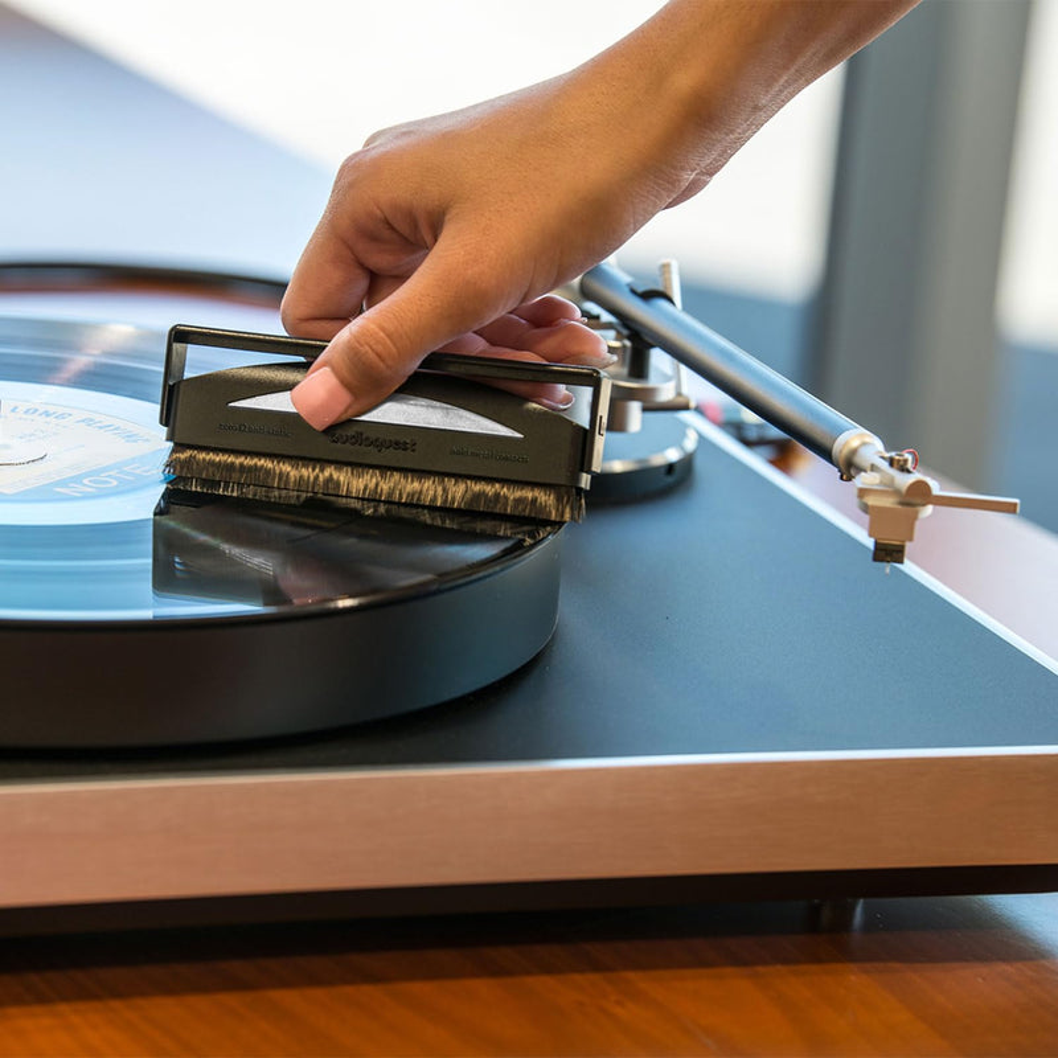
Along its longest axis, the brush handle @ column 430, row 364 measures 11.1 centimeters.
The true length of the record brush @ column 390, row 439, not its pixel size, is 10.8 centimeters.
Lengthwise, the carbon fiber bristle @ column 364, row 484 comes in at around 10.2 centimeters.
